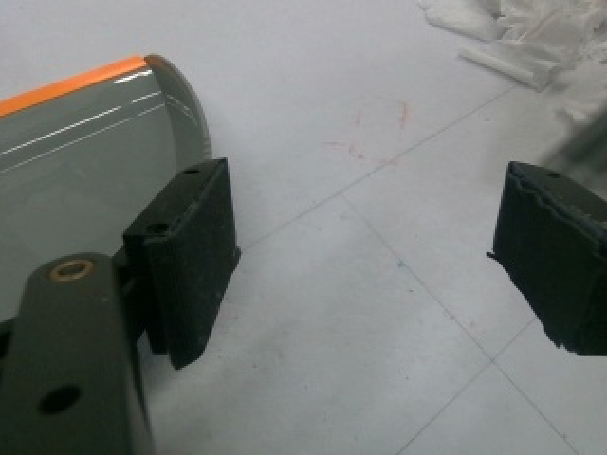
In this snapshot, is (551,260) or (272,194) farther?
(272,194)

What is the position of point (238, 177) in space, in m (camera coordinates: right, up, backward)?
(-0.029, 0.022, -0.188)

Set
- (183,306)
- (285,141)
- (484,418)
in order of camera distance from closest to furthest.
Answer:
(183,306)
(484,418)
(285,141)

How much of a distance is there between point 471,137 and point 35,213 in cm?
19.8

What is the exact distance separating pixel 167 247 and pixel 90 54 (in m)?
0.194

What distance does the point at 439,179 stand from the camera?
0.189 m

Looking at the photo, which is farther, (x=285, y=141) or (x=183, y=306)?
(x=285, y=141)

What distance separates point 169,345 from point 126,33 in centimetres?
21.0

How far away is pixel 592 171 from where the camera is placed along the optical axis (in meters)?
0.190

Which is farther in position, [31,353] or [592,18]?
[592,18]

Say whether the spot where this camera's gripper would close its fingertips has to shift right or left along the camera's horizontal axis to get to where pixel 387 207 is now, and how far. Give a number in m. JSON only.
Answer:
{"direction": "right", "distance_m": 0.023}

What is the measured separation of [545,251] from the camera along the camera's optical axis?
0.086m

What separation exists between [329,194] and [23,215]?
123 millimetres

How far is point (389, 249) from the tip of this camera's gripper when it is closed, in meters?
0.069

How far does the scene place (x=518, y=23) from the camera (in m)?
0.243

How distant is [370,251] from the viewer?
17.0cm

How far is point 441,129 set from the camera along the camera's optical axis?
0.205 metres

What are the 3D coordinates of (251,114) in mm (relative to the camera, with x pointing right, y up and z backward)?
(-25, 56, -207)

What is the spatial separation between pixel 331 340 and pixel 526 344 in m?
0.076

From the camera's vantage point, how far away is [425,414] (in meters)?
0.139

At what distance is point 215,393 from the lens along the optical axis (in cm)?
14.1

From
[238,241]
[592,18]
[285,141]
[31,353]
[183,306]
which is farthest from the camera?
[592,18]

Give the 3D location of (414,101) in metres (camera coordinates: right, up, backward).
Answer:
(0.059, 0.067, -0.214)

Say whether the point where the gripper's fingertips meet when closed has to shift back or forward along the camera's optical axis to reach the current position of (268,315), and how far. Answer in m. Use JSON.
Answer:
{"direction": "forward", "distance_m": 0.049}

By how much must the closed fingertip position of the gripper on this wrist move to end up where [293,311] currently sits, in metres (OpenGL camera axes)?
(-0.018, -0.036, -0.050)

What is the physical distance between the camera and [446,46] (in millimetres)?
238

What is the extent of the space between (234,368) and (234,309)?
21 millimetres
